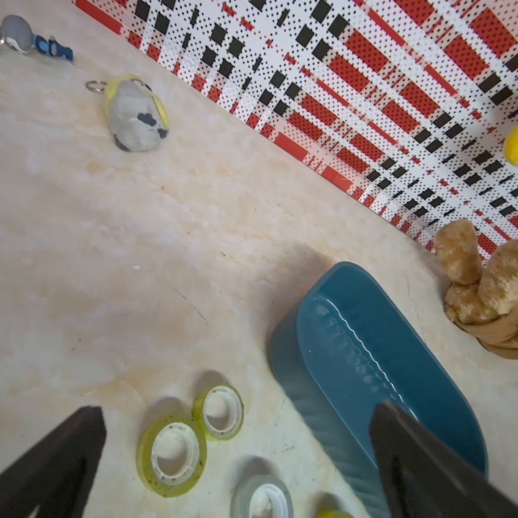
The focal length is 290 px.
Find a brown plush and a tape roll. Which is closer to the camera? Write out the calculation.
Brown plush: pixel (513, 320), depth ≈ 47.4 cm
Tape roll: pixel (173, 441), depth ≈ 22.5 cm
Comparison: 22.5 < 47.4
Closer: tape roll
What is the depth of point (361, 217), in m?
0.544
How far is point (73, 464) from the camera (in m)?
0.082
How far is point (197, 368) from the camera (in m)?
0.260
